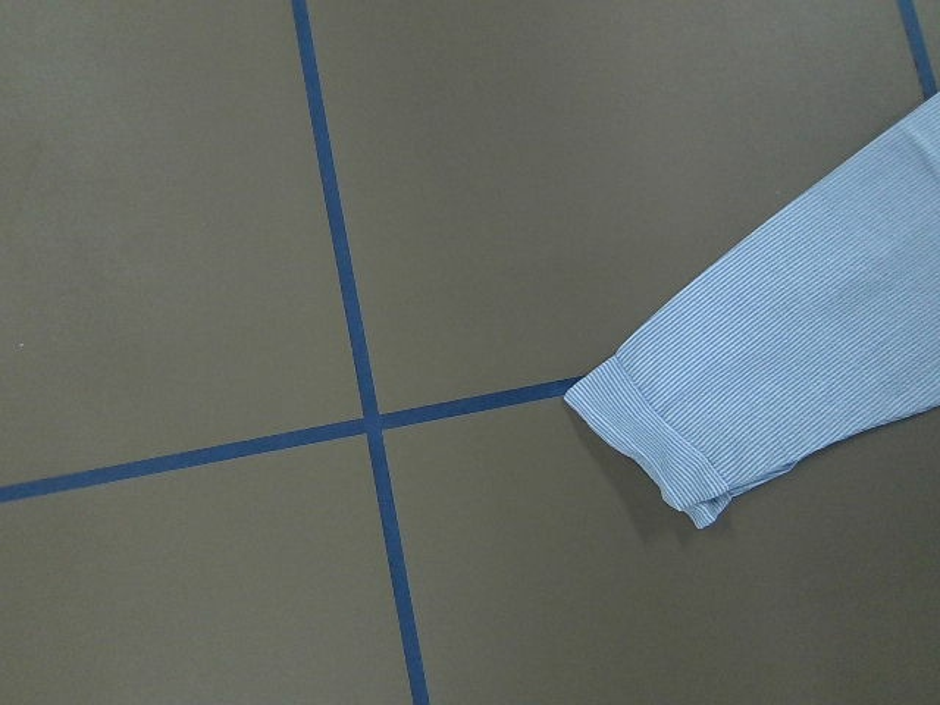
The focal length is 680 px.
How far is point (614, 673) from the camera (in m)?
0.416
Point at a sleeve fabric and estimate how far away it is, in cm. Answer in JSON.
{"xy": [801, 344], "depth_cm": 42.7}
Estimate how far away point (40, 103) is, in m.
0.460
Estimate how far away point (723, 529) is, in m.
0.422
